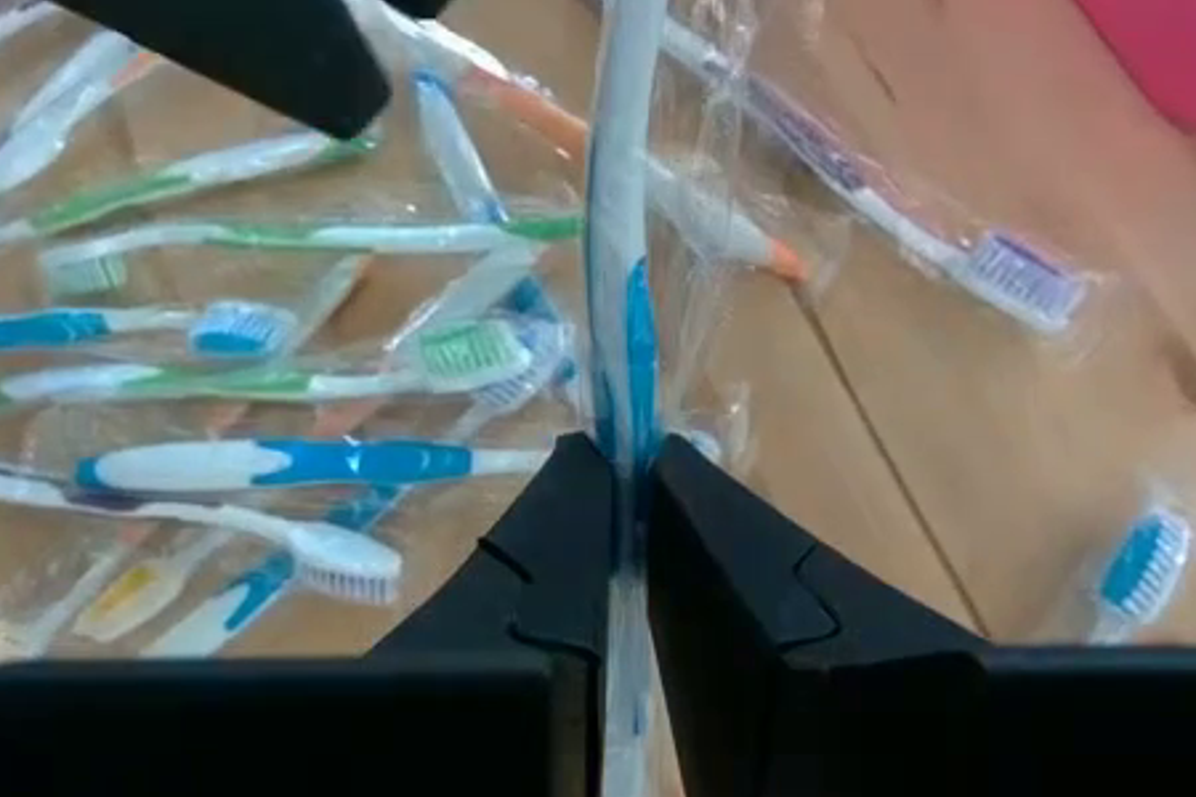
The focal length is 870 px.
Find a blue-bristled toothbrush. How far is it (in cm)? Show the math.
Pixel: (1138, 583)
Edges: (1111, 564), (1171, 599)
Apparent span = sqrt((1171 - 1111)^2 + (599 - 564)^2) = 69 px
Actual span: about 1.6 cm
Depth = focal length * actual span / apparent span = 870 * 1.6 / 69 = 20.2 cm
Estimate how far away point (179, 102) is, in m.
0.296
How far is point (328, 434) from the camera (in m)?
0.251
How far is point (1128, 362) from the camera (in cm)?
23.3
